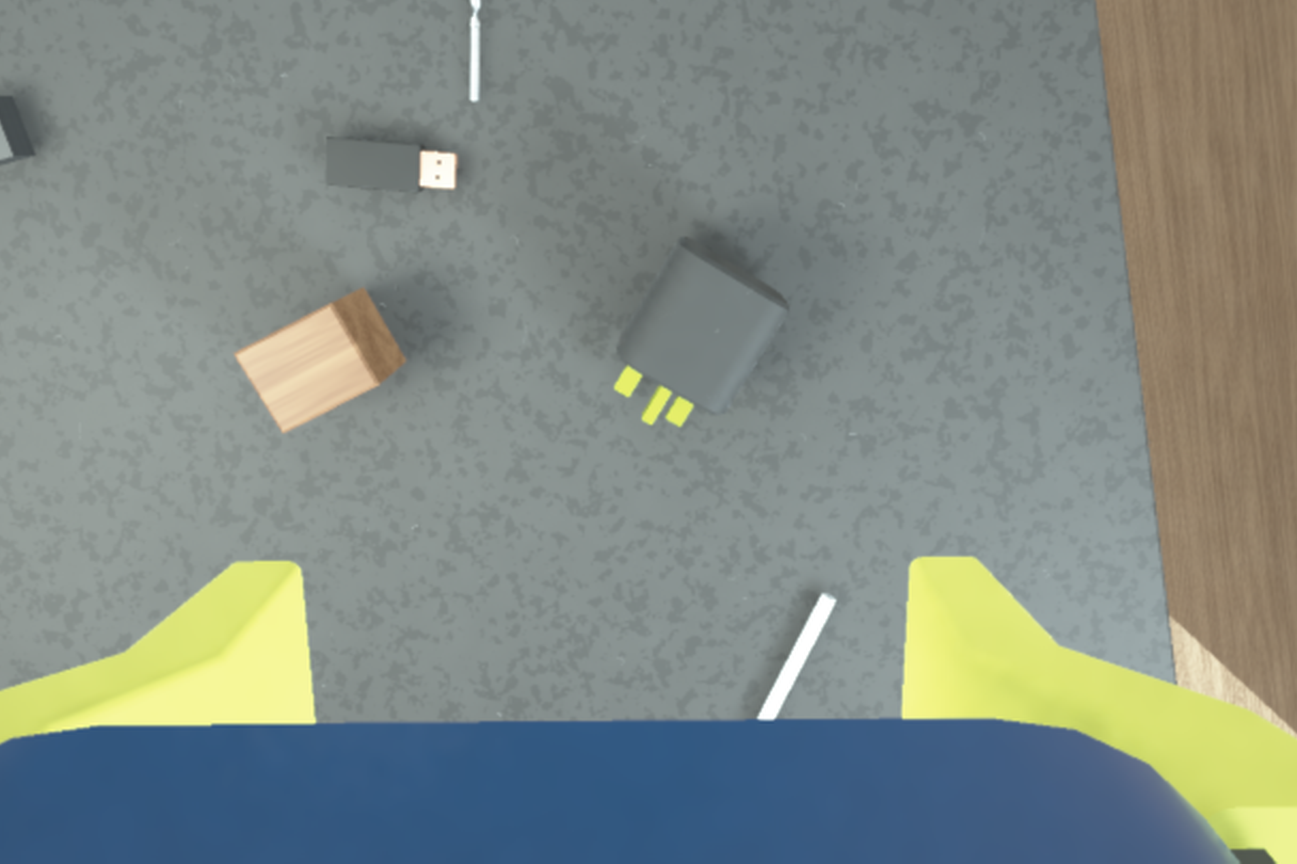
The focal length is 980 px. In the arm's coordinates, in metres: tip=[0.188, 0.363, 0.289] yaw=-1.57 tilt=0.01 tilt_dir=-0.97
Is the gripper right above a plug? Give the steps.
Plug: pixel (698, 331)
Where the gripper would land: (641, 320)
Offset right in the picture ≈ 0.019 m
Offset up in the picture ≈ -0.003 m
Picture right, in the arm's axes = (cos(yaw), sin(yaw)) = (cos(-1.57), sin(-1.57)) = (0.001, -1.000)
Picture up, in the arm's axes = (-sin(yaw), cos(yaw)) = (1.000, 0.001)
Move = offset right · picture right + offset up · picture up = 0.019 · (0.001, -1.000) + (-0.003) · (1.000, 0.001) = (-0.003, -0.019) m
Goal = tip + move = (0.188, 0.363) + (-0.003, -0.019) = (0.185, 0.344) m
Distance to move = √((-0.003)² + (-0.019)²) = 0.019 m
Lined up (within 0.02 m)? 0.019 < 0.02, so yes
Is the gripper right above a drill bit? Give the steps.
Drill bit: pixel (474, 24)
Where the gripper would land: (641, 320)
Offset right in the picture ≈ -0.058 m
Offset up in the picture ≈ 0.098 m
Picture right, in the arm's axes = (cos(yaw), sin(yaw)) = (cos(-1.57), sin(-1.57)) = (0.001, -1.000)
Picture up, in the arm's axes = (-sin(yaw), cos(yaw)) = (1.000, 0.001)
Move = offset right · picture right + offset up · picture up = -0.058 · (0.001, -1.000) + 0.098 · (1.000, 0.001) = (0.098, 0.058) m
Goal = tip + move = (0.188, 0.363) + (0.098, 0.058) = (0.286, 0.421) m
Distance to move = √(0.098² + 0.058²) = 0.114 m
Lined up (within 0.02 m)? 0.114 ≥ 0.02, so no
